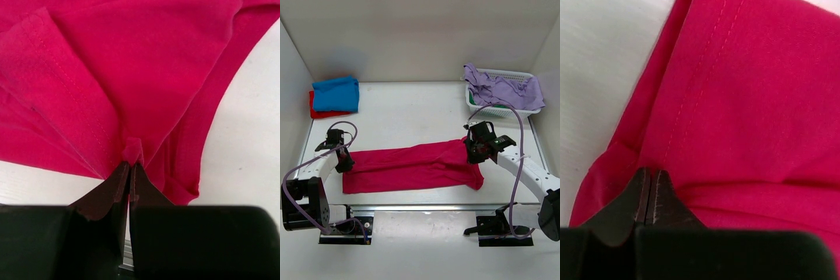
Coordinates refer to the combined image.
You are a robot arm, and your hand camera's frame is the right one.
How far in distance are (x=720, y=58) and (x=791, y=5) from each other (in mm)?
36

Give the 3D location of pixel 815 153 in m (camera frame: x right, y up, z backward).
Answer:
(0.058, -0.007, -0.164)

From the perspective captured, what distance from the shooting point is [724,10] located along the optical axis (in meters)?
0.13

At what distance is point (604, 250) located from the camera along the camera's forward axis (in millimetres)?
42

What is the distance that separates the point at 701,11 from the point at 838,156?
101 millimetres

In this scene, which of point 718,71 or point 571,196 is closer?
point 718,71

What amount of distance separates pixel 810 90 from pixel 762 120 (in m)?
0.03

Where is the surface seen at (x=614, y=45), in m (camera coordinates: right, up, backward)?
(-0.037, 0.041, -0.132)

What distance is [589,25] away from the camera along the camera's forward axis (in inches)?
4.99

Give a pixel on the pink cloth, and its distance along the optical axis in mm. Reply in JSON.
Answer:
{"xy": [797, 107], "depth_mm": 153}

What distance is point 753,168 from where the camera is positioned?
0.17 metres

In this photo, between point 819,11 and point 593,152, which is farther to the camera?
point 593,152

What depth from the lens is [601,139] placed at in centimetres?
15.4

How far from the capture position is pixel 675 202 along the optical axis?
100mm

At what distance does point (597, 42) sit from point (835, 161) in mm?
132

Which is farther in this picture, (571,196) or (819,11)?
(571,196)

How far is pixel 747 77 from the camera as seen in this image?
5.68 inches

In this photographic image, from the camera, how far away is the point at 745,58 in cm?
14.0
